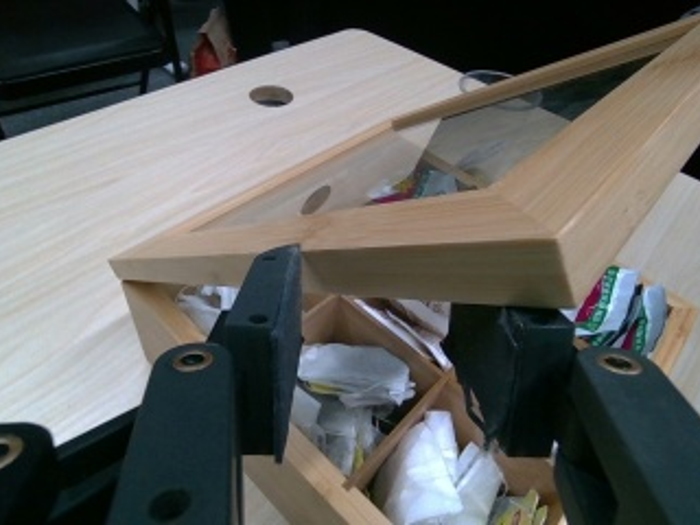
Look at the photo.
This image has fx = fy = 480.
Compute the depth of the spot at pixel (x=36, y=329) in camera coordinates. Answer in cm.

The camera is 29.6 cm from the spot at pixel (x=36, y=329).

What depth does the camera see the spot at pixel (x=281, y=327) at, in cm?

Depth: 7.7 cm.

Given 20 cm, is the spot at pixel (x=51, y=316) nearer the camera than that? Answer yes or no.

no

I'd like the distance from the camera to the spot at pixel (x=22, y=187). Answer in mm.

Around 384 mm.

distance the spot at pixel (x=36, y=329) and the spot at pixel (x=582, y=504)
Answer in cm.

Just about 32.8 cm.

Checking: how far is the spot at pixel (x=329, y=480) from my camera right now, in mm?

Roughly 184 mm.

